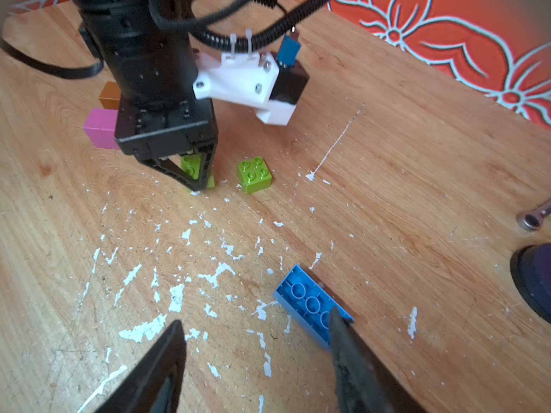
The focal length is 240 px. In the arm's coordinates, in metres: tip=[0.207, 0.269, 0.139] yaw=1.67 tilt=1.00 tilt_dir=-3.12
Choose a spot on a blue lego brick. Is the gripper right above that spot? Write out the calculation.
Blue lego brick: at (299, 294)
Spot straight below the gripper: (241, 339)
Gap right in the picture: about 0.052 m
Gap up in the picture: about 0.034 m
Picture right, in the arm's axes = (cos(yaw), sin(yaw)) = (cos(1.67), sin(1.67)) = (-0.099, 0.995)
Picture up, in the arm's axes = (-sin(yaw), cos(yaw)) = (-0.995, -0.099)
Move = gap right * picture right + gap up * picture up = 0.052 * (-0.099, 0.995) + 0.034 * (-0.995, -0.099) = (-0.039, 0.048) m
New position = tip + move = (0.207, 0.269) + (-0.039, 0.048) = (0.168, 0.317) m
Distance to move = sqrt((-0.039)^2 + 0.048^2) = 0.062 m
Lined up (within 0.02 m)? 0.062 >= 0.02, so no
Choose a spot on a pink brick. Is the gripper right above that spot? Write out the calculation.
Pink brick: at (101, 121)
Spot straight below the gripper: (241, 339)
Gap right in the picture: about -0.158 m
Gap up in the picture: about 0.183 m
Picture right, in the arm's axes = (cos(yaw), sin(yaw)) = (cos(1.67), sin(1.67)) = (-0.099, 0.995)
Picture up, in the arm's axes = (-sin(yaw), cos(yaw)) = (-0.995, -0.099)
Move = gap right * picture right + gap up * picture up = -0.158 * (-0.099, 0.995) + 0.183 * (-0.995, -0.099) = (-0.166, -0.175) m
New position = tip + move = (0.207, 0.269) + (-0.166, -0.175) = (0.041, 0.094) m
Distance to move = sqrt((-0.166)^2 + (-0.175)^2) = 0.241 m
Lined up (within 0.02 m)? 0.241 >= 0.02, so no
